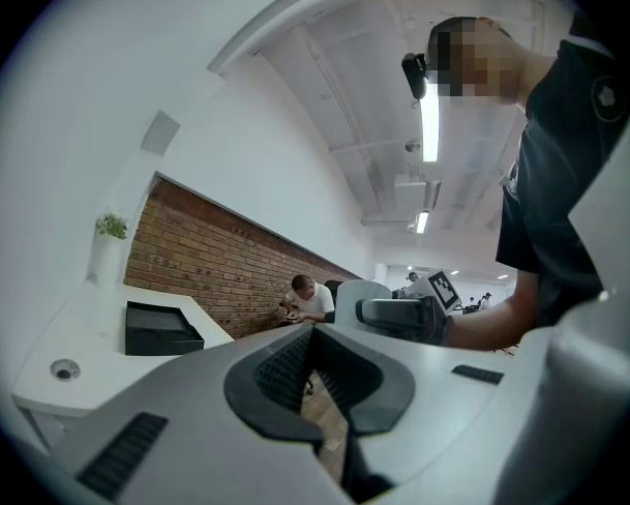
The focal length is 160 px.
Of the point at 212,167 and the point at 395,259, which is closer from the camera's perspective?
the point at 212,167

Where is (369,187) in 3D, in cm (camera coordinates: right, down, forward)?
(110.0, -129.5, 289.9)

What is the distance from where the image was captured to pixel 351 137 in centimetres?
189.2

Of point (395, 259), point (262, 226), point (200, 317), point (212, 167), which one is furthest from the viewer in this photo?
point (395, 259)

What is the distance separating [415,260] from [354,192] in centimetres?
295.0

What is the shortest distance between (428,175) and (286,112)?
2.19 m

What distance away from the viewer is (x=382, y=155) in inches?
88.62

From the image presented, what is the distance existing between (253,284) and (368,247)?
12.747 feet

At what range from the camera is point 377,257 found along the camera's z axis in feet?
16.20

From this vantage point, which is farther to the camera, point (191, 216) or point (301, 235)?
point (301, 235)

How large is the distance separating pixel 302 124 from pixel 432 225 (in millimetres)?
4464

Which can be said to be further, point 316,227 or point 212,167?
point 316,227

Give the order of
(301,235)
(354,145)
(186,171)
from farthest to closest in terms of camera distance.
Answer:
(354,145) → (301,235) → (186,171)

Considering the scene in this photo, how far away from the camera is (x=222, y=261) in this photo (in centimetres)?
114.7

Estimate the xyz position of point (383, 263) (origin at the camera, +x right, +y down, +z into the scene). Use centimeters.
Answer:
(220.7, 35.5, 481.1)

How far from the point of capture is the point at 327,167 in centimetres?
215.7

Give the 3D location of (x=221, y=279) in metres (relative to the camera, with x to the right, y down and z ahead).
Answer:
(-0.756, 0.225, 1.148)

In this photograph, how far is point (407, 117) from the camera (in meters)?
1.48

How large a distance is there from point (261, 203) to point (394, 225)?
3295mm

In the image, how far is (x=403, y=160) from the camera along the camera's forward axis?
2.22 m

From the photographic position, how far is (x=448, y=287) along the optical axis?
0.590 feet

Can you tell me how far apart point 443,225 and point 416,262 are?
1.40 meters

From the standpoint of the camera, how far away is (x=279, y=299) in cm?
175.4
